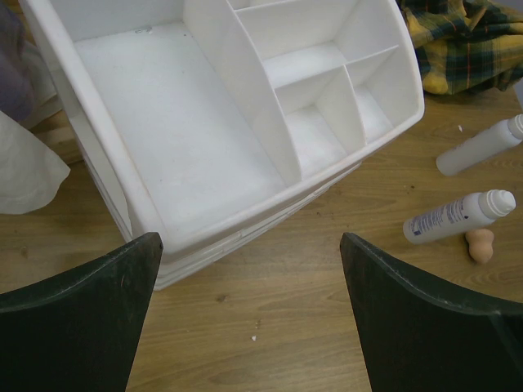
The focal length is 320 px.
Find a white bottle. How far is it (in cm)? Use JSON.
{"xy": [478, 210], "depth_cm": 38.8}
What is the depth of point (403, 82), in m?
0.249
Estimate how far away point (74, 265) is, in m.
0.342
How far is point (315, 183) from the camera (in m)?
0.205
